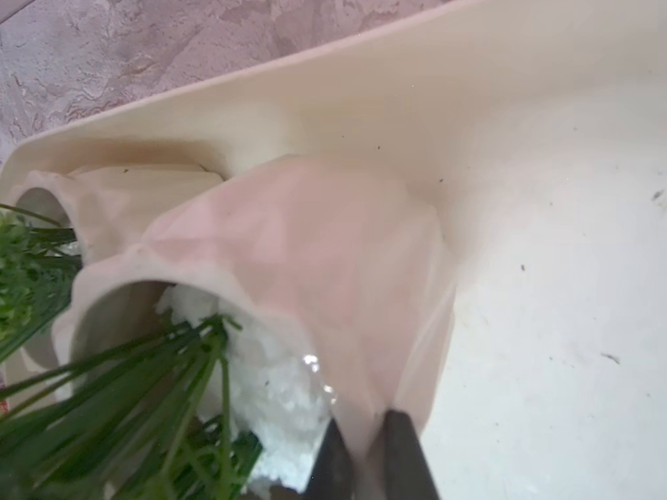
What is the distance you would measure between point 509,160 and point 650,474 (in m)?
0.108

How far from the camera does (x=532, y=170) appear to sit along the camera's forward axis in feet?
0.505

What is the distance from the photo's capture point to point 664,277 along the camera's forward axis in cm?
13.8

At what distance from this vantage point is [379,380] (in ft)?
0.309

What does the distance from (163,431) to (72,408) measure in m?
0.019

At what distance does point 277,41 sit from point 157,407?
6.60 inches

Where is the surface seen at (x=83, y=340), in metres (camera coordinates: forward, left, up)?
(0.108, 0.056, -0.018)

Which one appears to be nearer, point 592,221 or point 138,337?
point 138,337

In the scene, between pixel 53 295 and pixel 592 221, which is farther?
pixel 53 295

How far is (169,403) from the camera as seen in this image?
107mm

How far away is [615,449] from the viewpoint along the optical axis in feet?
0.511

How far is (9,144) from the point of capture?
1.264 ft

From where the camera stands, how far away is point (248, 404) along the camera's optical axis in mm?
113

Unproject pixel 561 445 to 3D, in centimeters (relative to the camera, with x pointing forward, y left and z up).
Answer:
(16.6, -8.3, -6.5)

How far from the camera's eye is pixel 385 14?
0.179m

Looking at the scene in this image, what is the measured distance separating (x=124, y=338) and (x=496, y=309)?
12.6cm

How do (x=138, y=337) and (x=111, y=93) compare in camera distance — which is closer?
(x=138, y=337)

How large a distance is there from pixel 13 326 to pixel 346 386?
122 mm

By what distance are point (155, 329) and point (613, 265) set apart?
143 mm

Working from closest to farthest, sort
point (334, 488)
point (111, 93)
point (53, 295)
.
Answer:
point (334, 488), point (53, 295), point (111, 93)

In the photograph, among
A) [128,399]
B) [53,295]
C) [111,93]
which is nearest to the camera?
[128,399]

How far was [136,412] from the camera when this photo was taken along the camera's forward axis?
0.359 feet

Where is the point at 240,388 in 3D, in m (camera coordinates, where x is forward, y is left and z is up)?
(0.113, 0.022, -0.030)
